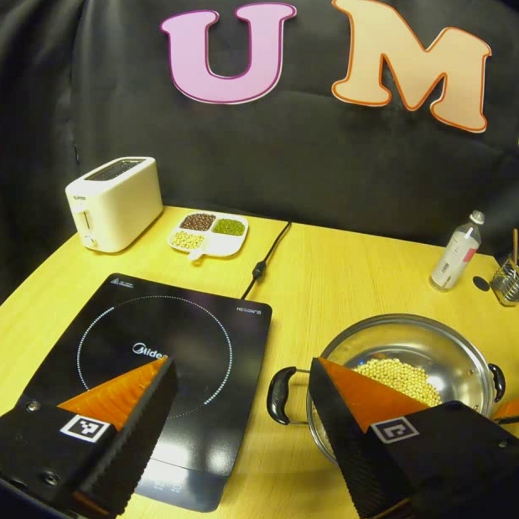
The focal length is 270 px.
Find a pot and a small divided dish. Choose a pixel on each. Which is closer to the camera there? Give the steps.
Pot: pixel (409, 338), depth ≈ 30.8 cm
Small divided dish: pixel (205, 229), depth ≈ 58.2 cm
Compare the depths: 30.8 < 58.2
Answer: pot
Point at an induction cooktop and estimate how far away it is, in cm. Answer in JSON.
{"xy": [145, 321], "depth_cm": 32.6}
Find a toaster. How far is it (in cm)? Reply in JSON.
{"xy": [115, 195], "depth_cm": 43.6}
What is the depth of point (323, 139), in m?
0.48
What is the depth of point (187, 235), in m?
0.56
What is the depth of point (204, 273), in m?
0.48
